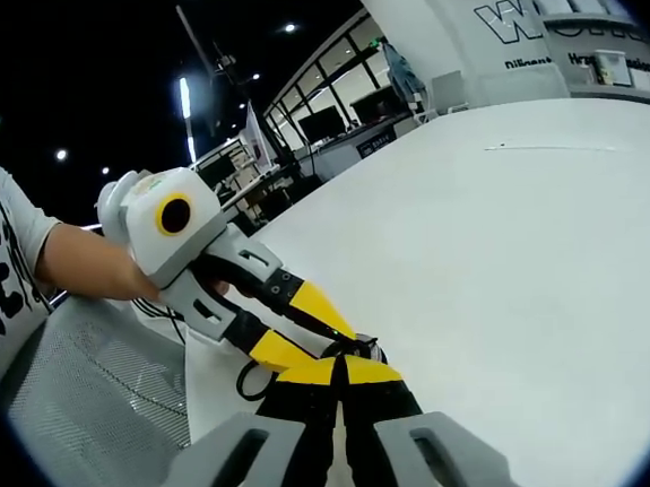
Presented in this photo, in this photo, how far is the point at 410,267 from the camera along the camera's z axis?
0.206 metres

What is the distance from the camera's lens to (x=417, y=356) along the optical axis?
0.129m

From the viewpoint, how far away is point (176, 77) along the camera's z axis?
2.062 meters

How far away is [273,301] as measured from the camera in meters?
0.156

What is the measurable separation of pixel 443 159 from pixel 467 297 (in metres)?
0.346

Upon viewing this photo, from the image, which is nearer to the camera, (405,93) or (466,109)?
(466,109)

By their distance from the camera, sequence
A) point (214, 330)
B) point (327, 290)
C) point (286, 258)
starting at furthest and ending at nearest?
point (286, 258), point (327, 290), point (214, 330)

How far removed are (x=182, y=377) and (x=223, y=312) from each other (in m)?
0.193

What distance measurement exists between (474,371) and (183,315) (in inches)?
7.20

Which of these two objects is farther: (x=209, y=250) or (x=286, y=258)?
(x=286, y=258)

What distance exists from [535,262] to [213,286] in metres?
0.256

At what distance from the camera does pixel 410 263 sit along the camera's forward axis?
21.0 cm

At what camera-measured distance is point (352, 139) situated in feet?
6.478

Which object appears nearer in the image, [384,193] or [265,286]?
[265,286]

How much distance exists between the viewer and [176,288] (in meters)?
0.147

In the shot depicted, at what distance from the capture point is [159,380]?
7.89 inches

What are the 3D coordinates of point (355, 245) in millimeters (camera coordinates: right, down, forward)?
(38, 3, 296)

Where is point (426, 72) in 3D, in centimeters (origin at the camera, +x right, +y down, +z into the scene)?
(93.0, -159.0, 165.6)

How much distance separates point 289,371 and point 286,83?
501.4 centimetres

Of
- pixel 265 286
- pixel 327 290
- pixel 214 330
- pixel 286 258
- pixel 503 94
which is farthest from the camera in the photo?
pixel 503 94

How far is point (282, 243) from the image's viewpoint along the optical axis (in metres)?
0.447

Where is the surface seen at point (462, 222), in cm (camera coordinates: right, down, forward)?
(14.2, -2.2, 21.8)

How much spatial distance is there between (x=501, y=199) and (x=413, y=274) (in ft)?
0.459
